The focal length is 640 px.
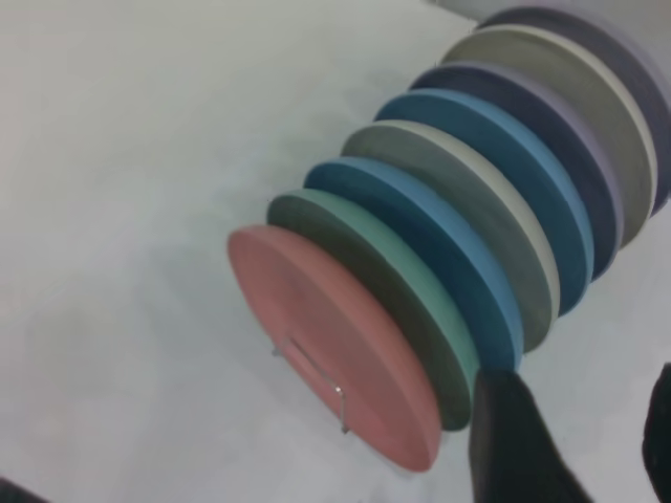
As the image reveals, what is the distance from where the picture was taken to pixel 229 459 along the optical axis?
1.648 feet

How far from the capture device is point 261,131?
0.61 meters

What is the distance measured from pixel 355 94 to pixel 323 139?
0.201ft

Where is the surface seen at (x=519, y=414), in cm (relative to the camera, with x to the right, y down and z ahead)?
(3.1, 2.6, 10.4)

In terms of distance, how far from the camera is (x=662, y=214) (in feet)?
1.97

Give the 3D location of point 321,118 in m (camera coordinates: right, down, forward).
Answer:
(-0.008, -0.135, 0.622)

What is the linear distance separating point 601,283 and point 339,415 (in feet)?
0.86

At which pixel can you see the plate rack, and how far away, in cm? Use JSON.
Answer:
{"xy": [343, 410], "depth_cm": 49.4}

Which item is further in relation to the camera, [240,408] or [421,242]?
[240,408]

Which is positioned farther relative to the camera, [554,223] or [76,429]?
[76,429]

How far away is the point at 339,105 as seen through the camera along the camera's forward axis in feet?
2.06

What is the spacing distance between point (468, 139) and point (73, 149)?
0.39 m

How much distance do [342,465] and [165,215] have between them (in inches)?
10.53

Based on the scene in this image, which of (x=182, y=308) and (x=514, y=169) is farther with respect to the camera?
(x=182, y=308)

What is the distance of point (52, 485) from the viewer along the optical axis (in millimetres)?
490

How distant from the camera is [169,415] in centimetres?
51.3

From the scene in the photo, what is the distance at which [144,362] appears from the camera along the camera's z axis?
52.8 centimetres

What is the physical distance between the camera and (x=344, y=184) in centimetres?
38.9
